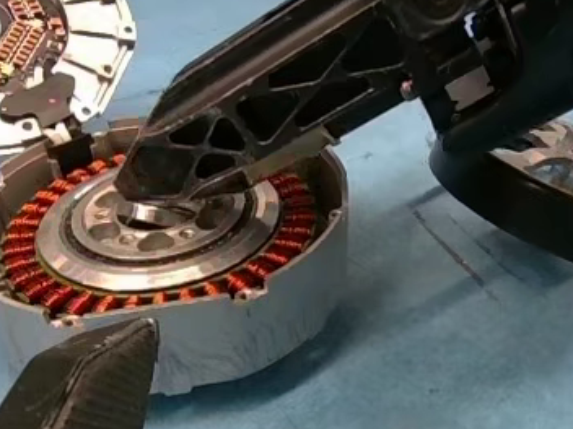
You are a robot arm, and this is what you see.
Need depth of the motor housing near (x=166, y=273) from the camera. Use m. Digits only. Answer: 0.141
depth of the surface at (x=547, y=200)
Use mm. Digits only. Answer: 159
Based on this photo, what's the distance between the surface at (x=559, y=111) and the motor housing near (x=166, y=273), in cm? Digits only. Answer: 9.1
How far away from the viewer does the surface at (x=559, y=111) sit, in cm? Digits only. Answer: 13.3
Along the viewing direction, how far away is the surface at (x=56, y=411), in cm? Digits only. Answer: 7.0
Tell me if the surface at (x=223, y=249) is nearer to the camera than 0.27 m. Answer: Yep
